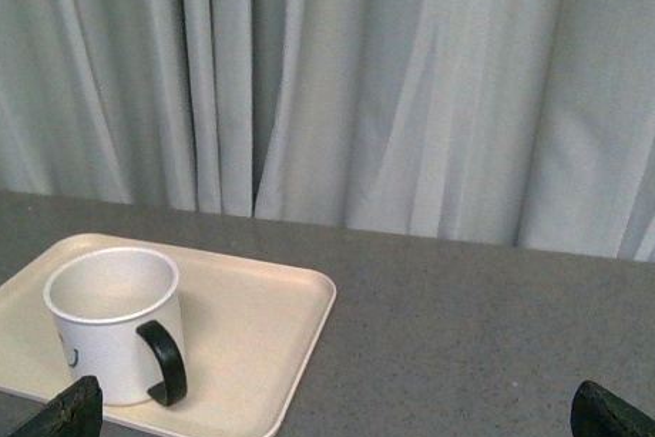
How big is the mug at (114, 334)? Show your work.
Actual size ≈ 12.1 cm
Opposite edges: (108, 248), (120, 405)
Size in the image = √((120 - 108)² + (405 - 248)²) = 157 px
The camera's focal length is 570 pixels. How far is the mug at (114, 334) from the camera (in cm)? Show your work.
Distance from the camera = focal length × actual size / size in the image = 570 × 12.1 / 157 = 43.9 cm
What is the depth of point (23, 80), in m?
0.67
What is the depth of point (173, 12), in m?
0.57
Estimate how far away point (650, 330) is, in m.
0.49
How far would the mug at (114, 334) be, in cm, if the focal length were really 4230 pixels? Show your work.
Distance from the camera = focal length × actual size / size in the image = 4230 × 12.1 / 157 = 326.0 cm
